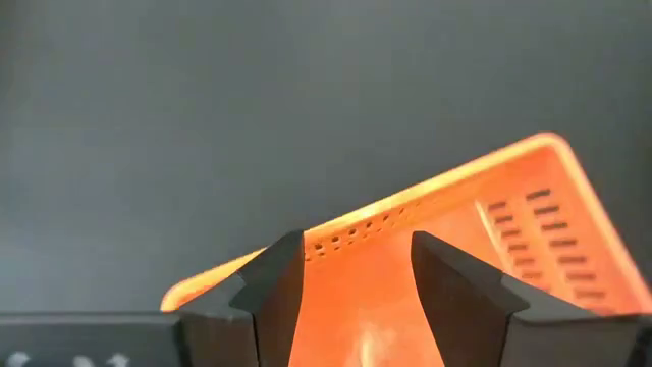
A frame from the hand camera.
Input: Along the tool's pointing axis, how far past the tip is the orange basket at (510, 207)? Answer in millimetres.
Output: Ignoring sideways offset, the orange basket at (510, 207) is ahead of the fingertips along the gripper's pointing direction by 52 millimetres.
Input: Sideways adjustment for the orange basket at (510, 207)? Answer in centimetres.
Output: Measured sideways from the fingers, the position of the orange basket at (510, 207) is 7.9 centimetres right.
